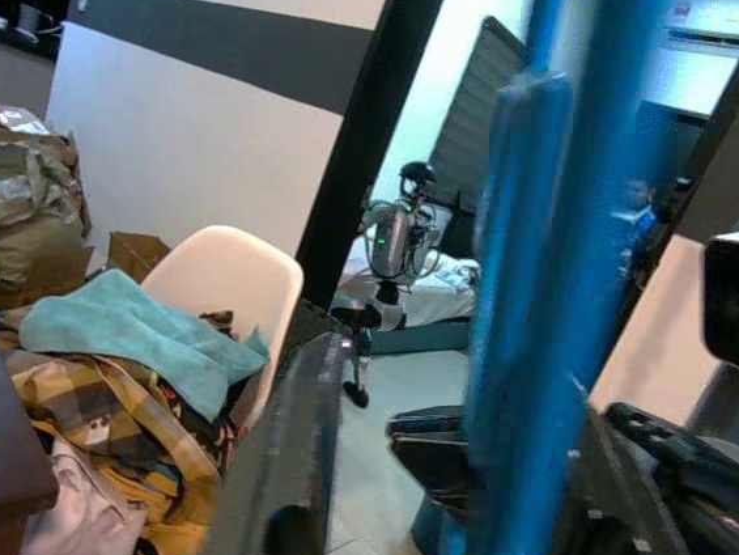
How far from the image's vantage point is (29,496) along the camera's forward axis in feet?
1.238

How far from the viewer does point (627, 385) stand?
92.3 cm

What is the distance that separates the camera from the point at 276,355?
2.727 feet

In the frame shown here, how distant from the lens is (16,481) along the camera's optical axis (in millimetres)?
383

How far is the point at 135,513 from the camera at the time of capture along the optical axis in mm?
671

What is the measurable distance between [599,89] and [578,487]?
54 mm

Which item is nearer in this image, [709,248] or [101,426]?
[709,248]

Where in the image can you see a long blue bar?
(543,292)

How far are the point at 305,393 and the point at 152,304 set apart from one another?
2.601ft

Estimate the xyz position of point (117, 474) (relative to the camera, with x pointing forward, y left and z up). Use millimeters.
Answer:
(660, 307, -240)

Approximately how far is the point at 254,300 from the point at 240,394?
15.3 centimetres

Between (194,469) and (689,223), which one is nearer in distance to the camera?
(194,469)

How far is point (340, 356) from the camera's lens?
96 millimetres

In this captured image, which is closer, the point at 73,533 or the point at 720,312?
the point at 720,312

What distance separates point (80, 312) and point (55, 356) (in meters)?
0.064

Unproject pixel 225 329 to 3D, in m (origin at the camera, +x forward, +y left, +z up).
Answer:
(0.875, 0.232, -0.083)

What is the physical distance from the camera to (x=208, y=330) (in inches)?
32.90

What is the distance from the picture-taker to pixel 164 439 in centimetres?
66.1
